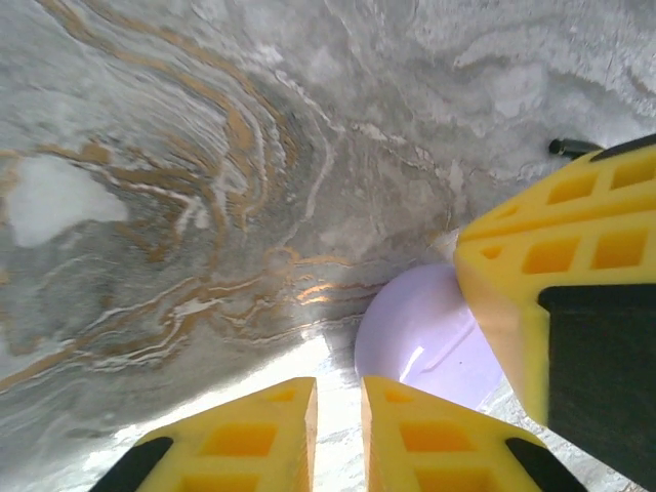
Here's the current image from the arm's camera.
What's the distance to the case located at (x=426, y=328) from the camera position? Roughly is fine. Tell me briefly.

Maybe 105 mm.

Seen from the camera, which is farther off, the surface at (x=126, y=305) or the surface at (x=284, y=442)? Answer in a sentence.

My answer is the surface at (x=126, y=305).

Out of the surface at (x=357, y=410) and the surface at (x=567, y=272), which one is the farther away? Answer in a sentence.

The surface at (x=357, y=410) is more distant.

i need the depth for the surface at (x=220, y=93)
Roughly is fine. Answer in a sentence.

It's 94 mm away.

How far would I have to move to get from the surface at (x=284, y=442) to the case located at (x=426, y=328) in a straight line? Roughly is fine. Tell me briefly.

About 53 mm.

